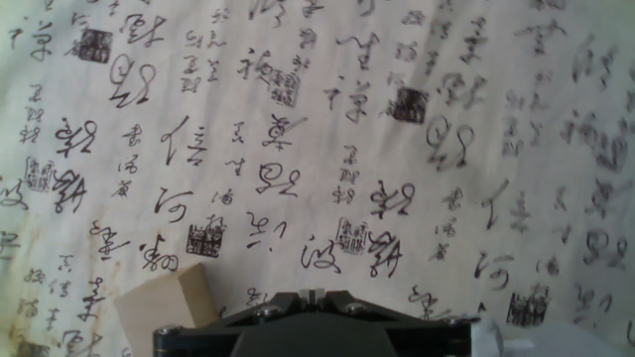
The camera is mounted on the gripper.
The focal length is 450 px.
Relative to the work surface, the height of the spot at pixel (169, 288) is 5.5 cm.
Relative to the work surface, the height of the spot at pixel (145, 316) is 5.5 cm.
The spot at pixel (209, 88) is 0.0 cm above the work surface.
